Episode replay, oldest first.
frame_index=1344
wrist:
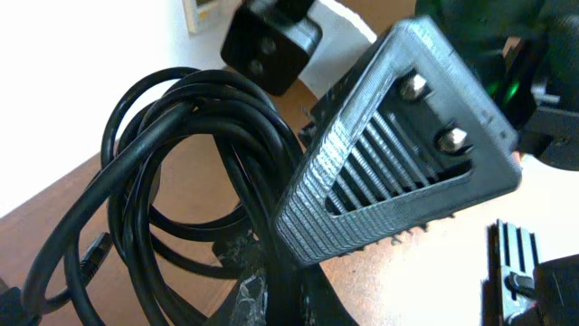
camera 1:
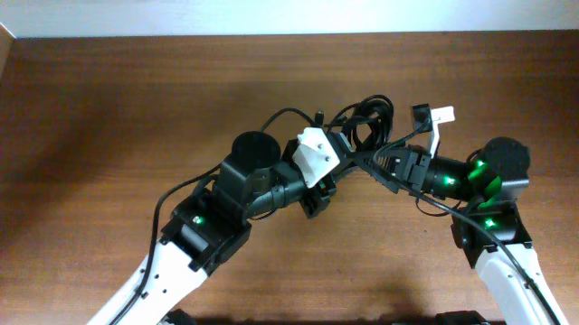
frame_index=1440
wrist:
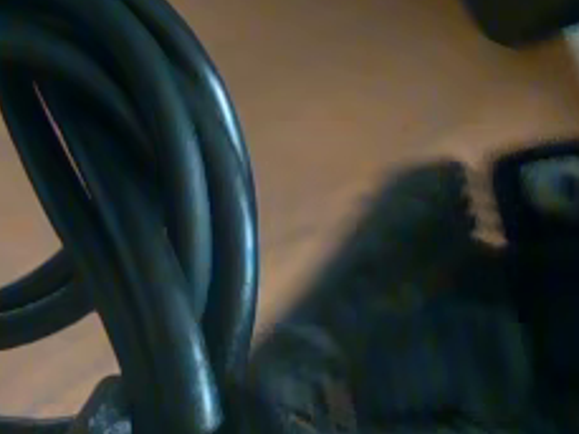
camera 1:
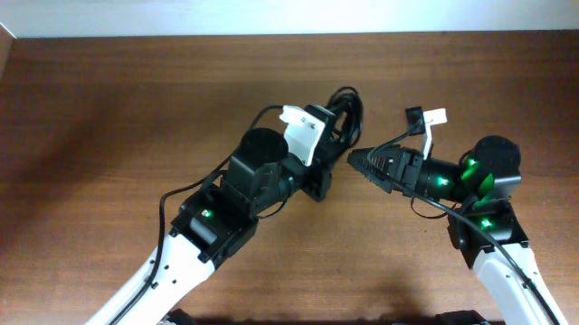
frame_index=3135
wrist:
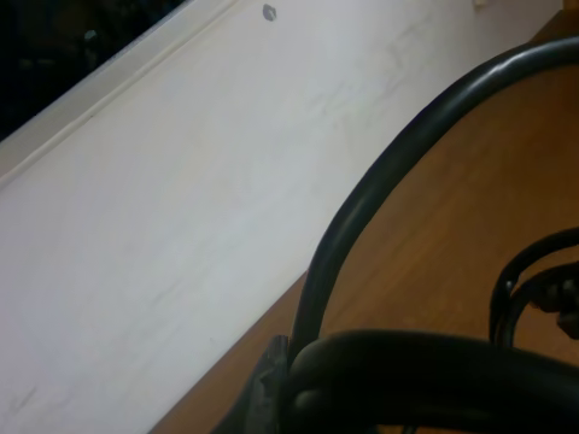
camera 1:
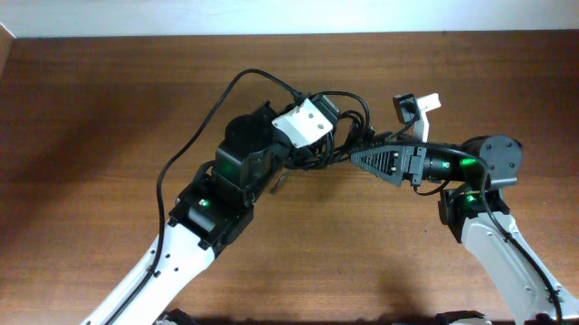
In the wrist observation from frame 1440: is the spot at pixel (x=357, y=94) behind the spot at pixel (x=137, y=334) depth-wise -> yes
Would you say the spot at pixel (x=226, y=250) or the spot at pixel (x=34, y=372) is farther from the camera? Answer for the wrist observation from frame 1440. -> the spot at pixel (x=34, y=372)
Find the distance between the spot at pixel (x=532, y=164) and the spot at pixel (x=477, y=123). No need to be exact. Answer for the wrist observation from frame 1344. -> about 725 mm
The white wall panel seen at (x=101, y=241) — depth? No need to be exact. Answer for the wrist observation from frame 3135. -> about 464 mm
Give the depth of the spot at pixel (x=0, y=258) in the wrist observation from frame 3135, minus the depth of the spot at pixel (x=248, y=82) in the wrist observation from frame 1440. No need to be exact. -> -185 mm
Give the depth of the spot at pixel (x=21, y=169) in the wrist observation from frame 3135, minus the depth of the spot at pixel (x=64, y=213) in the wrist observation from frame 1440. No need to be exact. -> 317 mm
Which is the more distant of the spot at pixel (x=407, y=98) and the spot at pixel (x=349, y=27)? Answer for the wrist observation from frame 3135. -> the spot at pixel (x=407, y=98)
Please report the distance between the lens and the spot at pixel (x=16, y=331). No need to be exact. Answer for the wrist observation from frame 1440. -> about 121 mm
